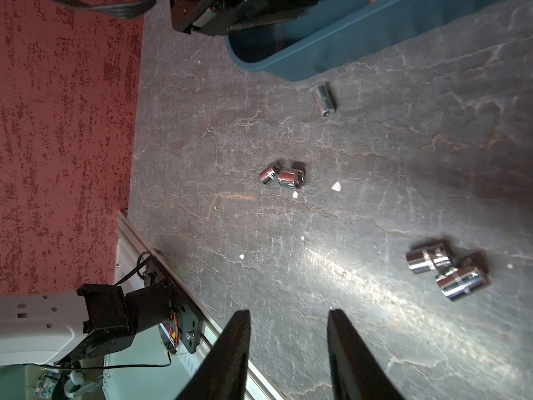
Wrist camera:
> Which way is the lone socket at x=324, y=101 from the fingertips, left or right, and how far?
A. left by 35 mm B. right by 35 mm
B
